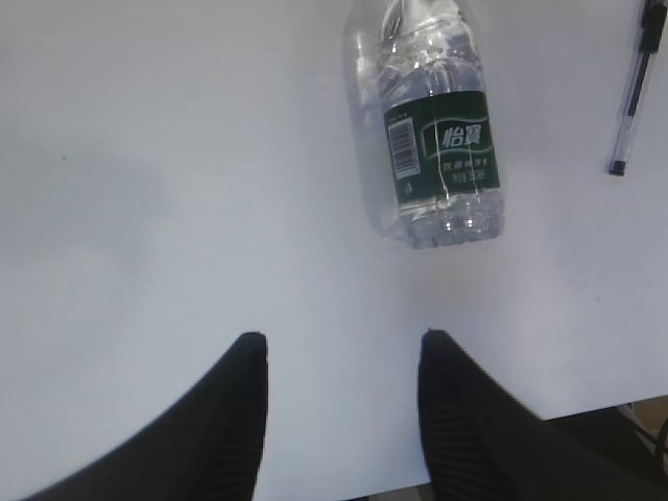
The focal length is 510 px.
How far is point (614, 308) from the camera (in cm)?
34.0
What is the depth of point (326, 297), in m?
0.331
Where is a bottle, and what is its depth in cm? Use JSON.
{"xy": [430, 68], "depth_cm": 27.9}
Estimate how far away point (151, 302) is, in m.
0.326
